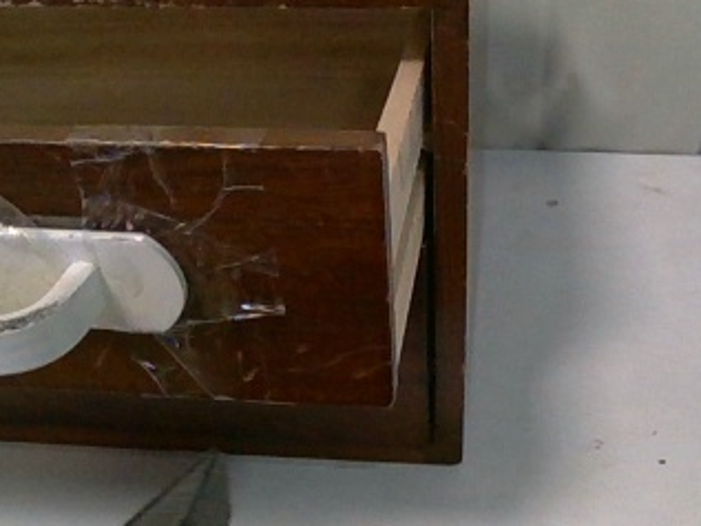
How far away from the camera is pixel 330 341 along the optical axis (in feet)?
0.784

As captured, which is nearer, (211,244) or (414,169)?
(211,244)

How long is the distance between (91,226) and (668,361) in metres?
0.329

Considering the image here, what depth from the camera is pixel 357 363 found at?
0.242 metres

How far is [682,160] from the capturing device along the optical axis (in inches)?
26.22

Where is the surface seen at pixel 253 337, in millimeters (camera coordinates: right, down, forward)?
(-26, 20, 242)

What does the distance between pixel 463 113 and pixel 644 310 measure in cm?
24.5

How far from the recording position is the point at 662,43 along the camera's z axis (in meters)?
0.608

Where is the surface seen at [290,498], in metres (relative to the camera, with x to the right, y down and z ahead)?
(-0.025, 0.103, 0.385)

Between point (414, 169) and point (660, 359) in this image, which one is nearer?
point (414, 169)

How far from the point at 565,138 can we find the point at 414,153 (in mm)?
418

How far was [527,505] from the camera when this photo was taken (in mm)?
373

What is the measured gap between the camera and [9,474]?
0.412 metres

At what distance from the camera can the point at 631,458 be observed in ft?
1.287

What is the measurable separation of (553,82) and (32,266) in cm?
48.9

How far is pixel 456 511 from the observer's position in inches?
14.64

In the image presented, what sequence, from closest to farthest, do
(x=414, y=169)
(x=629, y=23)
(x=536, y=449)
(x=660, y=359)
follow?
(x=414, y=169), (x=536, y=449), (x=660, y=359), (x=629, y=23)

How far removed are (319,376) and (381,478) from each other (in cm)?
16.0

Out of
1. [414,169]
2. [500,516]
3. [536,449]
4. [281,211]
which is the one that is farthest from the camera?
[536,449]

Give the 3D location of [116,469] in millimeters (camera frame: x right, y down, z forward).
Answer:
(-106, 94, 408)

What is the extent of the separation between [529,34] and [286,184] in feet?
1.503

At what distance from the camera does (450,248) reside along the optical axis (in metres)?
0.333

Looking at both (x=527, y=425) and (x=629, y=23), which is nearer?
(x=527, y=425)
